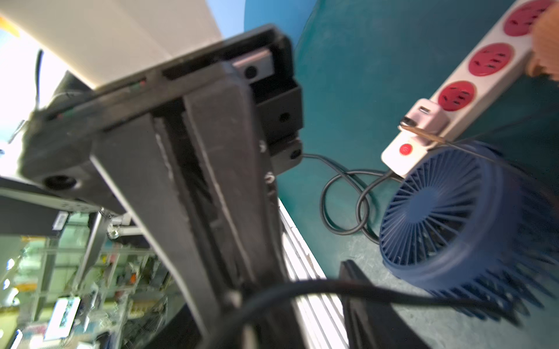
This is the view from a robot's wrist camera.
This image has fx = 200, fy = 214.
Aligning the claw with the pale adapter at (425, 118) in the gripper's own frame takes 16.2 cm to the right and 3.7 cm up.
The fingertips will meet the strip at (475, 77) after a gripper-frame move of 22.5 cm to the right, 7.5 cm up and 19.0 cm forward.
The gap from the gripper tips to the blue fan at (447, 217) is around 14.9 cm.
